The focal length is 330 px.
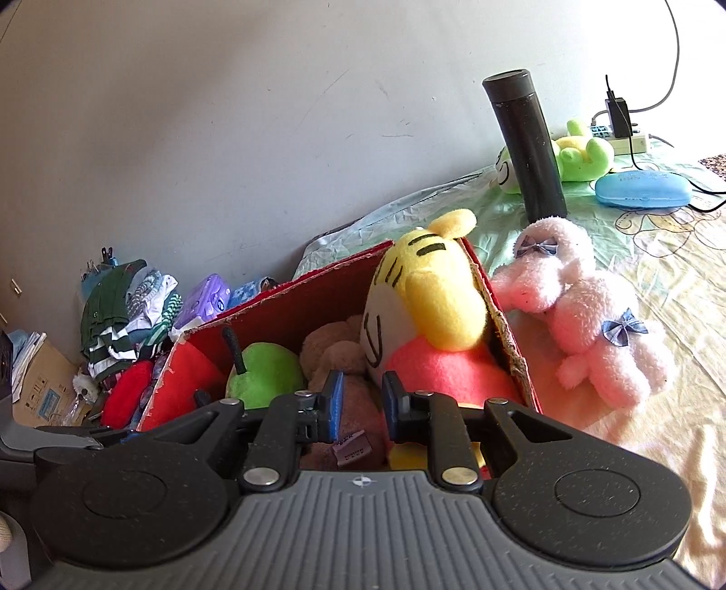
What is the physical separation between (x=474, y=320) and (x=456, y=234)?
0.065 m

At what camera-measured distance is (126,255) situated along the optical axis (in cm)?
80.1

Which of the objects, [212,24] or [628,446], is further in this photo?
[212,24]

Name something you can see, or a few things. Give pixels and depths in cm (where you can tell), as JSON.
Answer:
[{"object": "blue case", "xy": [642, 191], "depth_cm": 32.1}, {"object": "bed", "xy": [671, 254]}, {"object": "black flask", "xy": [526, 145], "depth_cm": 34.5}, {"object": "pink rabbit plush", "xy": [585, 318], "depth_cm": 21.0}, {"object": "green frog plush", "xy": [583, 154], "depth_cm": 39.1}]

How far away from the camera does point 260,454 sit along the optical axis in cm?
6.2

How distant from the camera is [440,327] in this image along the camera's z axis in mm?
162

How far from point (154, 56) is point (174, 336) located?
600 mm

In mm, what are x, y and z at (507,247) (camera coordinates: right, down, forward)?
(184, -62, 410)

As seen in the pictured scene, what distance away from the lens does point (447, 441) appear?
6.9 centimetres

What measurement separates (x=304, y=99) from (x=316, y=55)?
0.093 meters

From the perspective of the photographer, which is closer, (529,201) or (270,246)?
(529,201)

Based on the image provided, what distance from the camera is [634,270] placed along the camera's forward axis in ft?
0.918

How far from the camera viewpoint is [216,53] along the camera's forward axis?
495mm

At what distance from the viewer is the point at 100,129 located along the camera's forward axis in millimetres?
577

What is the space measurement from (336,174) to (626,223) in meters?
0.527

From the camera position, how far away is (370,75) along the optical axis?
1.731 ft

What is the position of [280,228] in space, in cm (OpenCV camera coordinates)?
(-18.8, -14.8, 73.7)

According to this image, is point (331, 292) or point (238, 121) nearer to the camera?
point (331, 292)
